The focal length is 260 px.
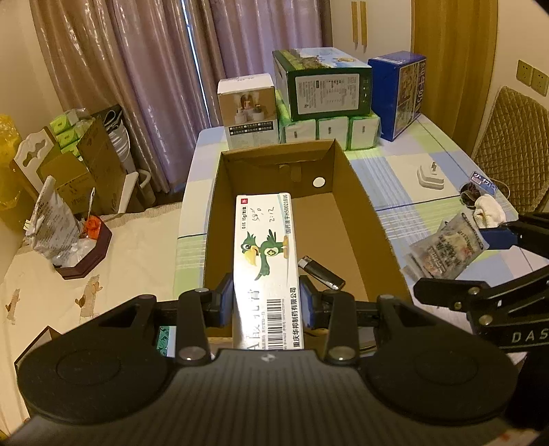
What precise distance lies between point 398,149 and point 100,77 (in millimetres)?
1702

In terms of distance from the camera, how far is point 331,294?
10.1cm

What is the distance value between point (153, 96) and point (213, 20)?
23.96 inches

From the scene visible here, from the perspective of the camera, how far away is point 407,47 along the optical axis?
2.118ft

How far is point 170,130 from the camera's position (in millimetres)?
1575

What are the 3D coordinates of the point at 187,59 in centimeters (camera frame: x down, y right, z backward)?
(-93.1, -47.4, -124.7)

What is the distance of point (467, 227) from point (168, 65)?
5.346 feet

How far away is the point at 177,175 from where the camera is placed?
1809mm

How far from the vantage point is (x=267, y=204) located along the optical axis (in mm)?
173

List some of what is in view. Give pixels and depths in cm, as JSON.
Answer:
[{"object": "white ointment carton", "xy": [264, 254], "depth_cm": 15.2}, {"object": "open cardboard box", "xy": [360, 206], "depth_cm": 35.8}, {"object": "table", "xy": [405, 178], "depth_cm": 54.1}]

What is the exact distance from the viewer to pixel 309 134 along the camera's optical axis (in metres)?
0.595

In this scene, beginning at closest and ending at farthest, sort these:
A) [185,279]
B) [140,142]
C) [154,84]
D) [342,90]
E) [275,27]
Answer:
[185,279]
[342,90]
[275,27]
[154,84]
[140,142]

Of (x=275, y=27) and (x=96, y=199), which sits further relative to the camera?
(x=275, y=27)

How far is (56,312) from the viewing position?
67.0 cm

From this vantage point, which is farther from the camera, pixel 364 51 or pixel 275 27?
pixel 275 27

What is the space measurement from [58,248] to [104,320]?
103.9cm

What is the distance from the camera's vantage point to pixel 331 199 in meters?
0.515

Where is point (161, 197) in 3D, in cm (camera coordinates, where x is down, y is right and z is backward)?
(-15.2, -78.6, -177.8)
